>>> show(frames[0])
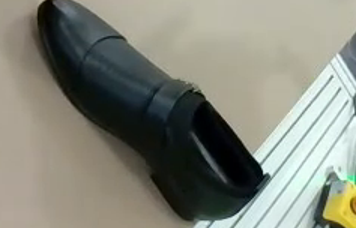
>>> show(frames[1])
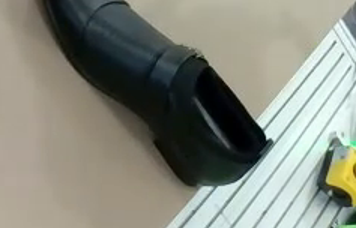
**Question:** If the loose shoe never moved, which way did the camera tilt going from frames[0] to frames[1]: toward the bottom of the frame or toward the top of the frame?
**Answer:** toward the bottom of the frame

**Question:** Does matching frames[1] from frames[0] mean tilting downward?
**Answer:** yes

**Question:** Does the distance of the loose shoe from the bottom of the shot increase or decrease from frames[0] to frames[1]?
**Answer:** increase

